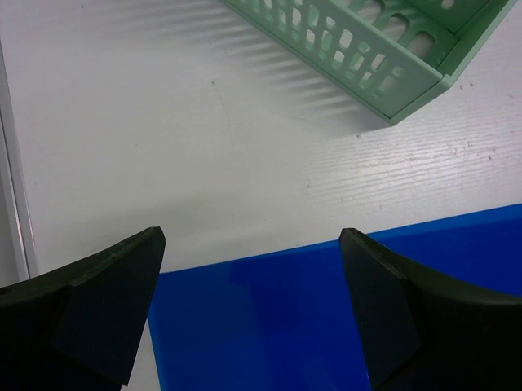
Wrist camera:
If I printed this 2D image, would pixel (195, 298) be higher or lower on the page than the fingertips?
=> lower
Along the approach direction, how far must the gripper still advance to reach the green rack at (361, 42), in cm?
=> 10.2 centimeters
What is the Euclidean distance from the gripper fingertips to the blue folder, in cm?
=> 12.8 centimeters
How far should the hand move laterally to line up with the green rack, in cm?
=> right 6.2 centimeters
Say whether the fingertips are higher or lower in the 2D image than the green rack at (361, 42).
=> lower
